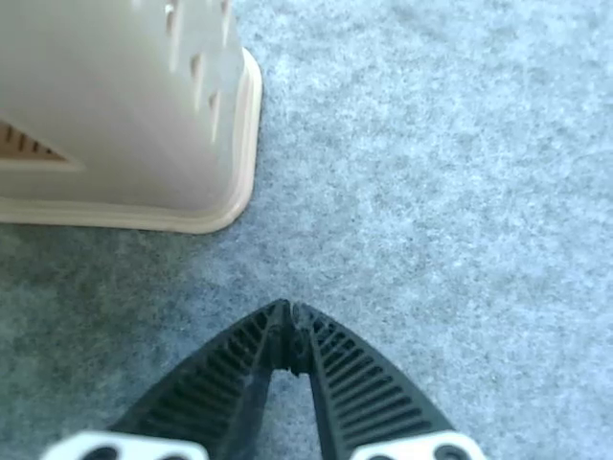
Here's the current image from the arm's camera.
Pixel 123,251 is at a depth of 149 mm.
Pixel 458,259 appears at a camera distance of 148 mm.
The z-distance from the camera to pixel 4,391 is 139 mm.
